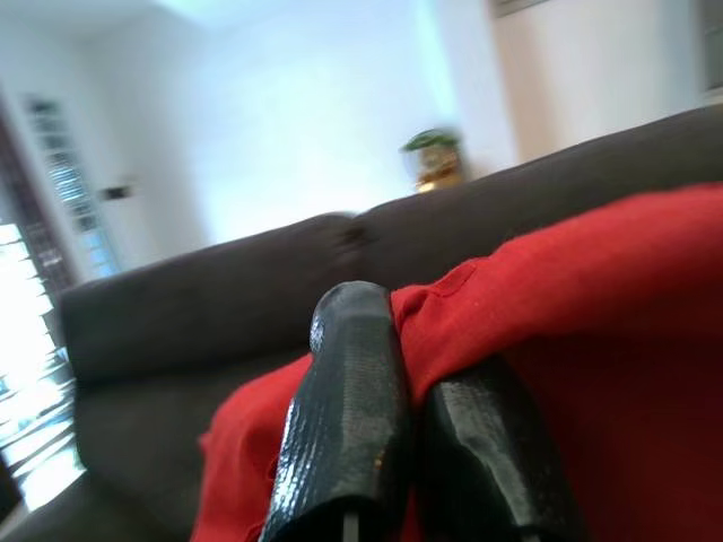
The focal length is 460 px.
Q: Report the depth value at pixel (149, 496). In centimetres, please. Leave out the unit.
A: 81.5
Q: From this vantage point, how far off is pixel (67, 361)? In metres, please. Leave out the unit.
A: 0.901
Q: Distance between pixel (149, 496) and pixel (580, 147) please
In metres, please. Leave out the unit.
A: 0.947
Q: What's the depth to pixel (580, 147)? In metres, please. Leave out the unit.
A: 0.721
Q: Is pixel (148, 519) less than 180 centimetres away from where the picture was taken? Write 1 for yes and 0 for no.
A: 1
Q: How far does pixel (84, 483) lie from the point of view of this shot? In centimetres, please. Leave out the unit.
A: 87.0
